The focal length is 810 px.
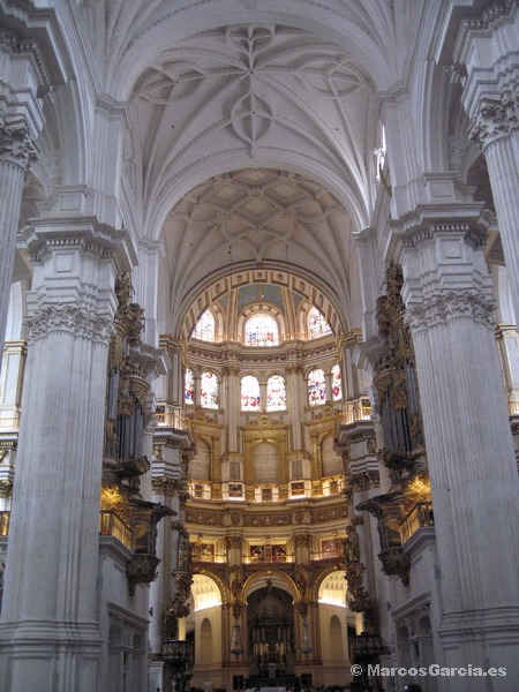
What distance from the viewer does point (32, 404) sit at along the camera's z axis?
1570 cm

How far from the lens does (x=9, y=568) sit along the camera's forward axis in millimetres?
14469

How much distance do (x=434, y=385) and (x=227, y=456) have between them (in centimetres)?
2367

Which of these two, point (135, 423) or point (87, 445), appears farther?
point (135, 423)

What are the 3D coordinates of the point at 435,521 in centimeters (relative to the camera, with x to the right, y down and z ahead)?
(325, 325, 1499)

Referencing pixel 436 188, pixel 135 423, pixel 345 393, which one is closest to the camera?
pixel 436 188

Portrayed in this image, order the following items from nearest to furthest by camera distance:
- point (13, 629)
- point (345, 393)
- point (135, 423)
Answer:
1. point (13, 629)
2. point (135, 423)
3. point (345, 393)

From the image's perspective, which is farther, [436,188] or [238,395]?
[238,395]

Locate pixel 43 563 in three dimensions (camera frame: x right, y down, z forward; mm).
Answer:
(-3806, 3826, 14273)

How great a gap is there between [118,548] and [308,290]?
921 inches

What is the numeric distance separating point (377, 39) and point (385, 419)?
9.29 m

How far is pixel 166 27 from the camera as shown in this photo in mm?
19984

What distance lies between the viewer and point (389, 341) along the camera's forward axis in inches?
803

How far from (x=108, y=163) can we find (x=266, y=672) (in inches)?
924

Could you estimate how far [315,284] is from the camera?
35.0m

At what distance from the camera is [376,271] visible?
2480cm

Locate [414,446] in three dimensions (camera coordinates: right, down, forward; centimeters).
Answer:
(339, 221, 1775)

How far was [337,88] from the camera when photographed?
24.5 meters

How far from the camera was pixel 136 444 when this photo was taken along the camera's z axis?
68.2 ft

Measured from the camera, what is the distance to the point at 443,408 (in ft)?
50.1

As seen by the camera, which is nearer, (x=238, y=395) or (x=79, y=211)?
(x=79, y=211)

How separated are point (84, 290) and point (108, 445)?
356 cm

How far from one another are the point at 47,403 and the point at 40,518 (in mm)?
2206
